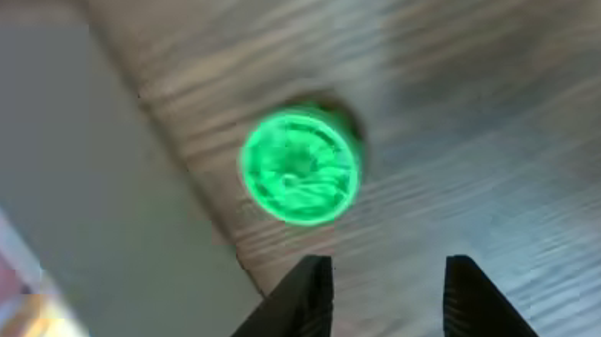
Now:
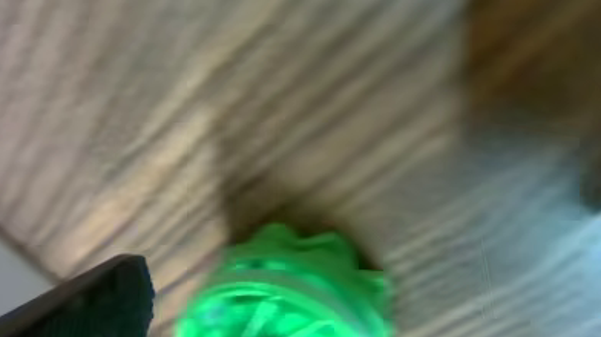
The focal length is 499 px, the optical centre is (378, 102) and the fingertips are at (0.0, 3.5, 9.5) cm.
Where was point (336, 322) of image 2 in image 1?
[346, 148]
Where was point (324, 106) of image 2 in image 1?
[359, 43]
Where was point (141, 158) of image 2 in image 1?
[242, 42]
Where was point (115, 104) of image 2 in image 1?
[241, 6]
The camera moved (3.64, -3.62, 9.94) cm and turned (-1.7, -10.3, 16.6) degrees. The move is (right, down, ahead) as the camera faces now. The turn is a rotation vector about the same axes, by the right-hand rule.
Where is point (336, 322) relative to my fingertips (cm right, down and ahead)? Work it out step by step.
Same point in image 1: (346, 148)
Lens distortion: small
With the camera's turn undone = (346, 148) rotated by (1.7, 10.3, -16.6) degrees = (447, 128)
Shift in y = 128 - 322 = -194 px
Pixels from centre = 128 - 102 = 26 px
Depth = (focal length * move down - pixels from centre * move ahead) / shift = (499 * (-3.62) - 26 * 9.94) / (-194) = (-1806.38 - 258.44) / (-194) = -2064.82 / (-194) = 10.6 cm
Right of the camera = (x - centre x) * depth / focal length = (336 - 378) * 10.6 / 499 = -0.9 cm
Down from the camera = (y - centre y) * depth / focal length = (322 - 102) * 10.6 / 499 = 4.7 cm
From the fingertips = (right, down, depth) - fingertips = (-0.9, 4.7, 10.6) - (0.0, 3.5, 9.5) = (-0.9, 1.2, 1.1) cm
Between the fingers? maybe
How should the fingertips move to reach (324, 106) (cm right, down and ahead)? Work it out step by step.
Same point in image 1: (359, 43)
Lens distortion: small
With the camera's turn undone = (359, 43) rotated by (1.7, 10.3, -16.6) degrees = (430, 23)
Shift in x = 430 - 324 = 106 px
Pixels from centre = 430 - 378 = 52 px
Depth = (focal length * move right - pixels from centre * move ahead) / shift = (499 * 3.64 - 52 * 9.94) / 106 = (1816.36 - 516.88) / 106 = 1299.48 / 106 = 12.3 cm
Right of the camera = (x - centre x) * depth / focal length = (324 - 378) * 12.3 / 499 = -1.3 cm
Down from the camera = (y - centre y) * depth / focal length = (106 - 102) * 12.3 / 499 = 0.1 cm
From the fingertips = (right, down, depth) - fingertips = (-1.3, 0.1, 12.3) - (0.0, 3.5, 9.5) = (-1.3, -3.4, 2.8) cm
Between the fingers? no
